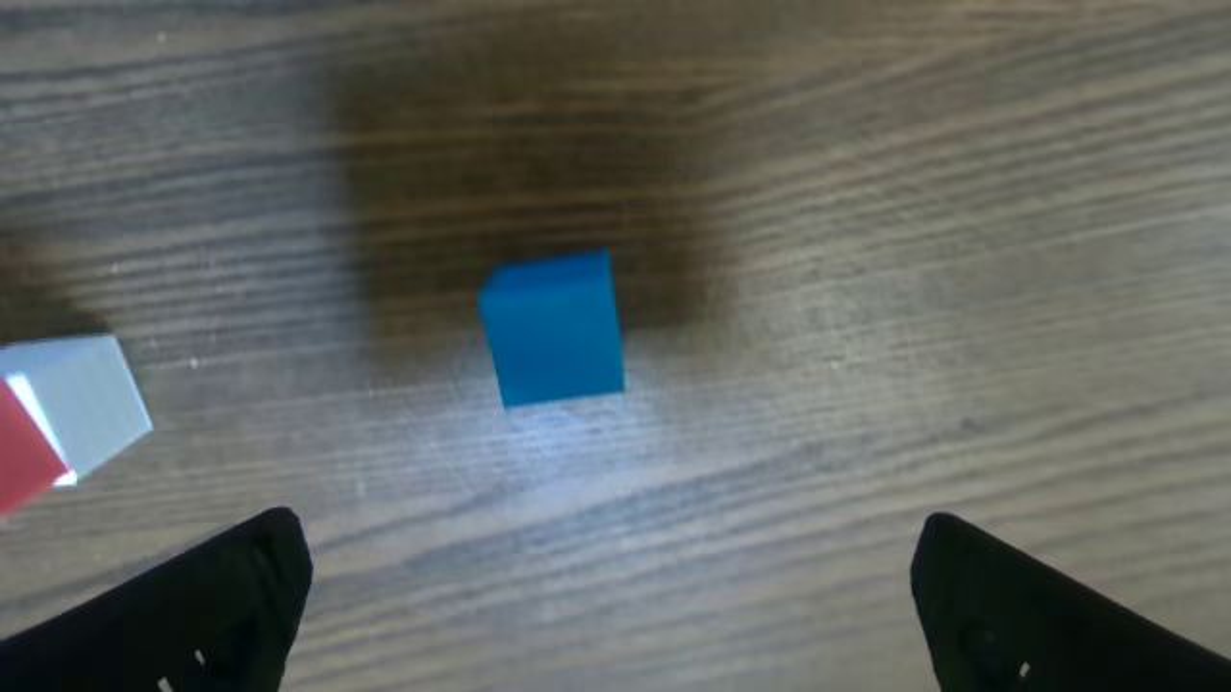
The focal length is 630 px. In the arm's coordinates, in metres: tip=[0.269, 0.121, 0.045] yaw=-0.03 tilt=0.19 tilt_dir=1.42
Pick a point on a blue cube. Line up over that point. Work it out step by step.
Blue cube: pixel (554, 329)
Where the gripper would land: (611, 397)
Error right in the image ≈ -0.012 m
Error up in the image ≈ 0.026 m
Image right, in the arm's axes = (cos(yaw), sin(yaw)) = (cos(-0.03), sin(-0.03)) = (1.000, -0.030)
Image up, in the arm's axes = (-sin(yaw), cos(yaw)) = (0.030, 1.000)
Move = error right × image right + error up × image up = -0.012 × (1.000, -0.030) + 0.026 × (0.030, 1.000) = (-0.011, 0.026) m
New position = tip + move = (0.269, 0.121) + (-0.011, 0.026) = (0.258, 0.147) m
Distance to move = √((-0.011)² + 0.026²) = 0.028 m
Lined up already (within 0.02 m)? 0.028 ≥ 0.02, so no
